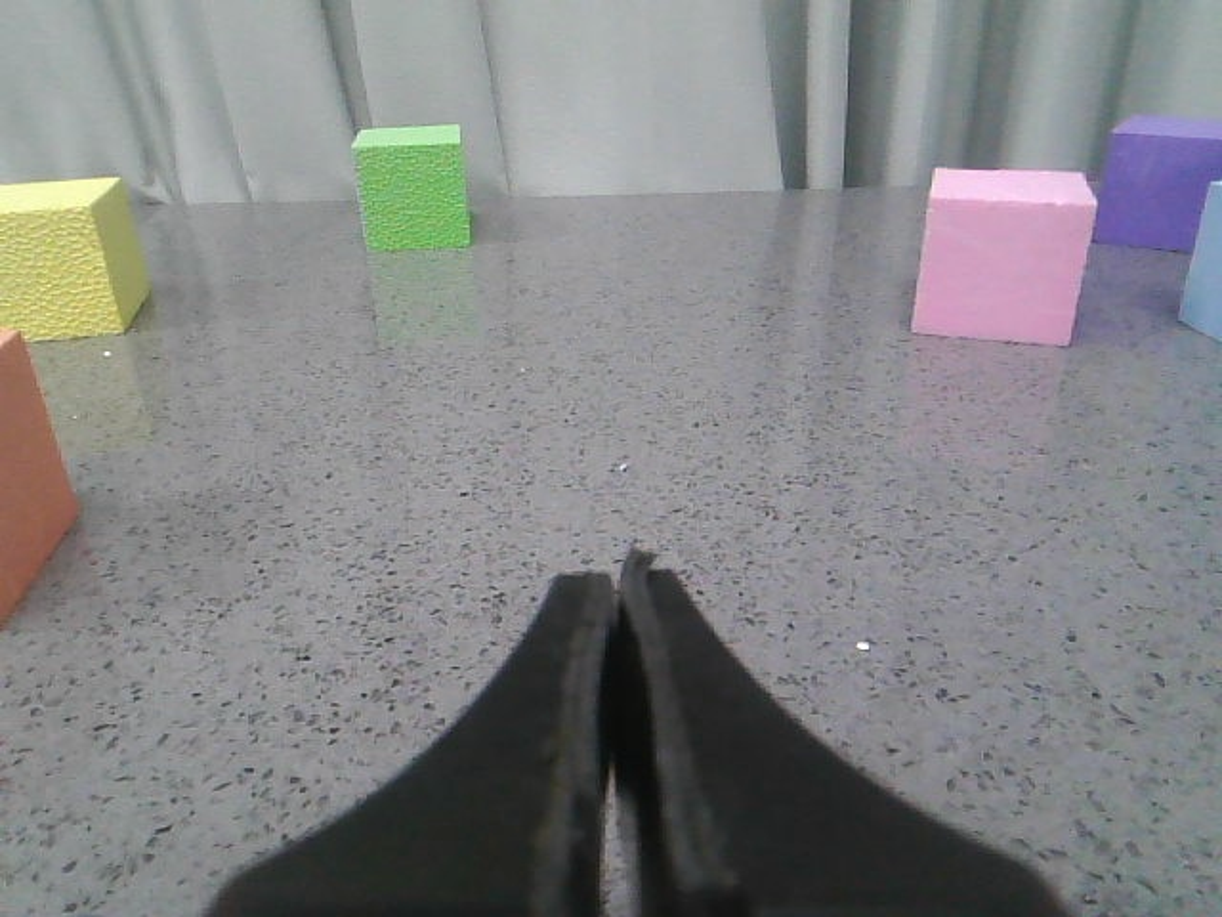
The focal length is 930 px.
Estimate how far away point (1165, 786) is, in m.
0.188
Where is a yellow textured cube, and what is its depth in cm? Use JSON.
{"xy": [65, 260], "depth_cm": 41.9}
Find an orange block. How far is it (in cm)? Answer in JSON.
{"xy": [29, 470], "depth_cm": 26.8}
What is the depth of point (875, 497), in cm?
29.0
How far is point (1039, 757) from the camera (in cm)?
19.6
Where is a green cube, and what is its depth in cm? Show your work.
Position in the image: (413, 188)
Edges: (358, 192), (467, 185)
Size in pixels = √((467 − 358)² + (192 − 185)²) = 109 px
Actual size ≈ 6.1 cm
Depth = focal length × actual size ÷ size in pixels = 930 × 6.1 ÷ 109 = 52.0 cm
